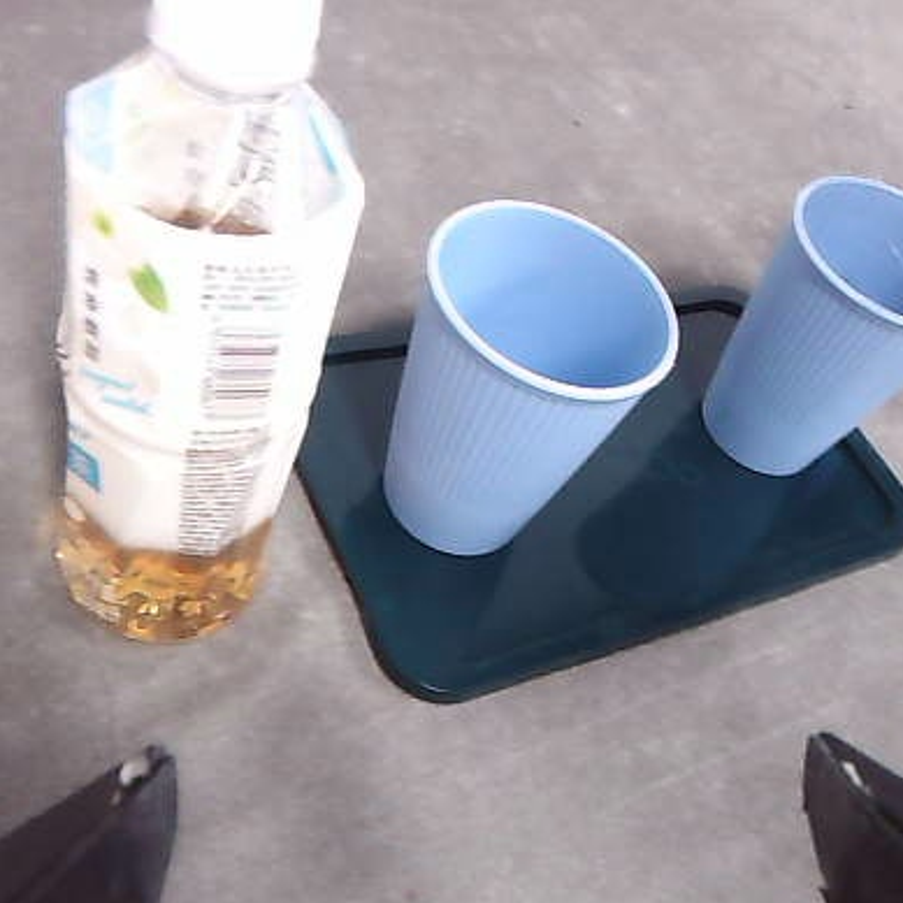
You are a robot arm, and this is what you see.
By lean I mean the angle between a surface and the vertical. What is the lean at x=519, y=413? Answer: around 6 degrees
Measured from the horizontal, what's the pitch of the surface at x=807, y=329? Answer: around 83 degrees
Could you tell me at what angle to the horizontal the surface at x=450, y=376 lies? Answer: around 84 degrees
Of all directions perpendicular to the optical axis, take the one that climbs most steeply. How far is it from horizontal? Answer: around 41 degrees
